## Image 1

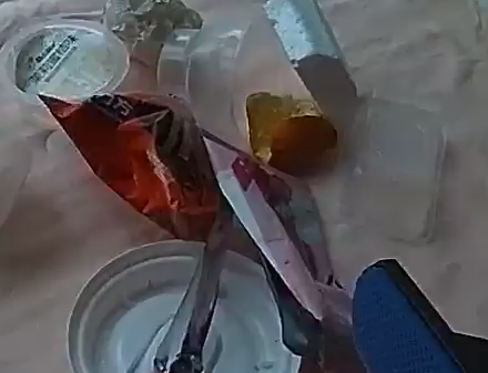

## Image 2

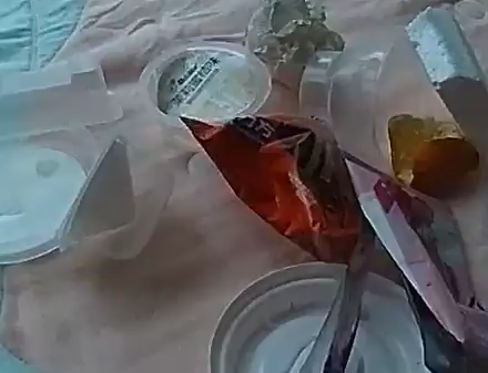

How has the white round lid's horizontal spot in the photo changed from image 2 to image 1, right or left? left
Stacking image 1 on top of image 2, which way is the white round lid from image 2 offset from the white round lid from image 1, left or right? right
